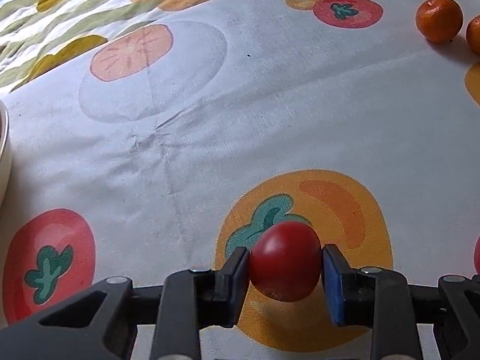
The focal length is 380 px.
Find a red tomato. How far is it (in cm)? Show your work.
Position in the image: (286, 258)
Edge pixels: (285, 221), (285, 301)
Size in pixels = 301 - 221 = 80 px
Physical size ≈ 3.3 cm
Distance = focal length * physical size / size in pixels = 380 * 3.3 / 80 = 15.7 cm
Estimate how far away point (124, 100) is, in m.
0.267
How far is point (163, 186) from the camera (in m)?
0.215
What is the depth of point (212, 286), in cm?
11.7
